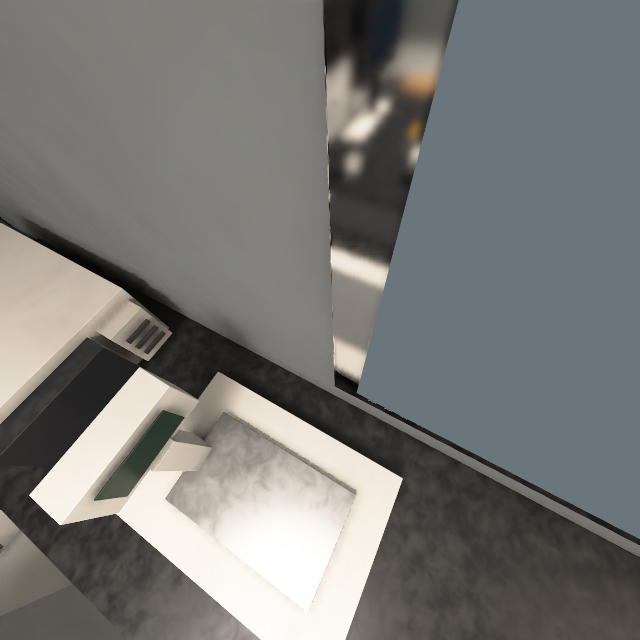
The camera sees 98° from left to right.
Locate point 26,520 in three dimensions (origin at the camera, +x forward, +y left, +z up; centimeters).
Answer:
(91.4, 97.2, -66.4)

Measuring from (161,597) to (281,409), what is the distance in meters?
0.614

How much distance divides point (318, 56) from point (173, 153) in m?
0.248

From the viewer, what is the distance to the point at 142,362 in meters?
1.160

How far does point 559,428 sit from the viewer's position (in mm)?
369

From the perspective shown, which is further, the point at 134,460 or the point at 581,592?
the point at 581,592

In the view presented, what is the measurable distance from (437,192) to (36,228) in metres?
1.880

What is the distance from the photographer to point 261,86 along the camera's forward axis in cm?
22.4

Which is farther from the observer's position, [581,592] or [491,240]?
[581,592]

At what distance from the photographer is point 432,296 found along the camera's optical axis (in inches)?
11.08

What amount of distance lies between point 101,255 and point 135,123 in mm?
984

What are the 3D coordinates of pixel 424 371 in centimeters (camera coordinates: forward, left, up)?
(43.2, -16.3, -8.0)

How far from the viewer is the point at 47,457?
88.3 centimetres

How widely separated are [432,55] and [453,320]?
0.732 feet

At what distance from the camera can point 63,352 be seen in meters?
0.874

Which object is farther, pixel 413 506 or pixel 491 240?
pixel 413 506

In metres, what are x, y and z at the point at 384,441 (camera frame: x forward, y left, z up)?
(0.967, -0.226, -0.426)

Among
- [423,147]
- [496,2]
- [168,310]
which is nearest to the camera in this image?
[496,2]

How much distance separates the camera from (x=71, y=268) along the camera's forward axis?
3.333 feet

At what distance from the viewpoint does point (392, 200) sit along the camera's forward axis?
0.219 meters

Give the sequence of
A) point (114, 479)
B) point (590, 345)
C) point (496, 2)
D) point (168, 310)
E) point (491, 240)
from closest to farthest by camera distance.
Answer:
point (496, 2)
point (491, 240)
point (590, 345)
point (114, 479)
point (168, 310)

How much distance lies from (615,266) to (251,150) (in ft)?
1.024

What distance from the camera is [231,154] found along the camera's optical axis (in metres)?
0.302
